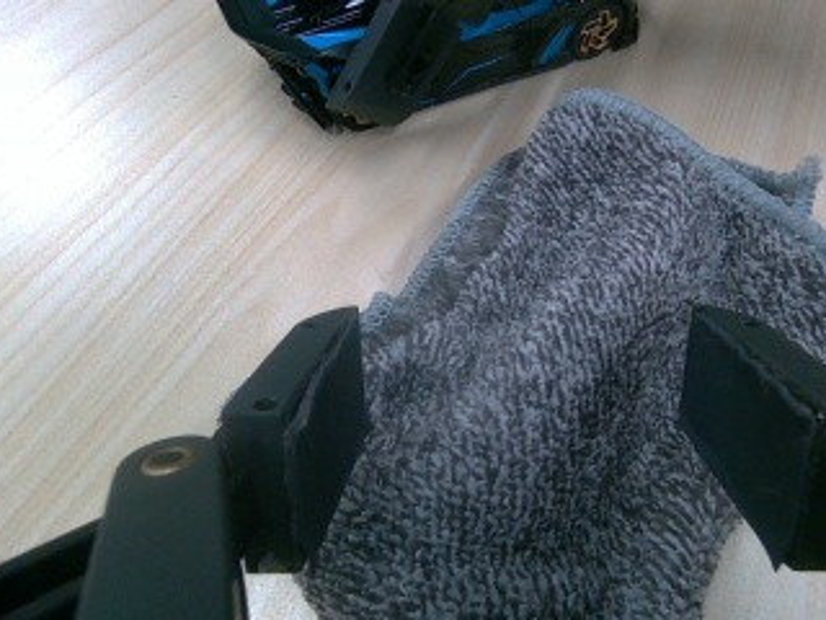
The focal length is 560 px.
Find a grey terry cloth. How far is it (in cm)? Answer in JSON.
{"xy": [535, 507], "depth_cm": 8.8}
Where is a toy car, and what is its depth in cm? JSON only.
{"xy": [372, 58], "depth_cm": 15.4}
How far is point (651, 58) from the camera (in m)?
0.216
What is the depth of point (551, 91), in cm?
20.2
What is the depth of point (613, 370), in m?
0.096
